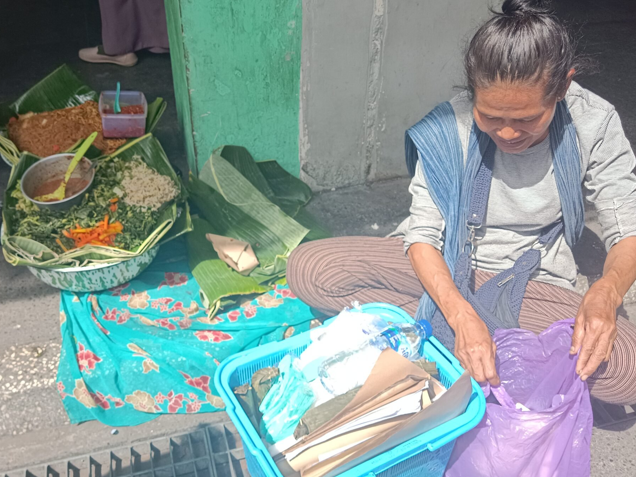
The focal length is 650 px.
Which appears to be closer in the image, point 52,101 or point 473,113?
point 473,113

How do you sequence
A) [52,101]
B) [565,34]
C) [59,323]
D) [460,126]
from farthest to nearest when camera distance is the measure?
[52,101] → [59,323] → [460,126] → [565,34]

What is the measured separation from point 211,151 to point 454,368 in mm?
1482

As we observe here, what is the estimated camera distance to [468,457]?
76.5 inches

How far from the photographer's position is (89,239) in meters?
2.40

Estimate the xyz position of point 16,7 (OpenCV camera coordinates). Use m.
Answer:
(-2.34, -1.80, 4.94)

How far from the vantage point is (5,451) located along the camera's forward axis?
7.16ft

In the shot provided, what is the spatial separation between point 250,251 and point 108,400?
2.49ft

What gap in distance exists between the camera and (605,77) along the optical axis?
4.17 meters

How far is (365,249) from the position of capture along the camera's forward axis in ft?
7.44

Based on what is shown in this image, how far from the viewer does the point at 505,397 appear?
1.86 metres

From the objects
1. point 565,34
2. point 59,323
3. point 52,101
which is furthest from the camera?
point 52,101

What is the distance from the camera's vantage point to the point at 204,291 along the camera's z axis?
243cm

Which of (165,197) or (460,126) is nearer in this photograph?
(460,126)

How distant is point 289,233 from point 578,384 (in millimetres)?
1219

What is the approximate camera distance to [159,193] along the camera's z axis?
8.39 feet

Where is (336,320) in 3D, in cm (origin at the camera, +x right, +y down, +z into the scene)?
(6, 24, 196)

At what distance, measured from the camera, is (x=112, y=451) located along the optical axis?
2.19m

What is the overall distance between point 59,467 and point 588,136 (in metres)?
1.97

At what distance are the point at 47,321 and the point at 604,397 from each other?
1959 millimetres

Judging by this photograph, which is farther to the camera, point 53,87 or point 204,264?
point 53,87

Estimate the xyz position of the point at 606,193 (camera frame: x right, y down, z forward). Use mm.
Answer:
(876, -137, 2010)

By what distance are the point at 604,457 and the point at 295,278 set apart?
3.96ft
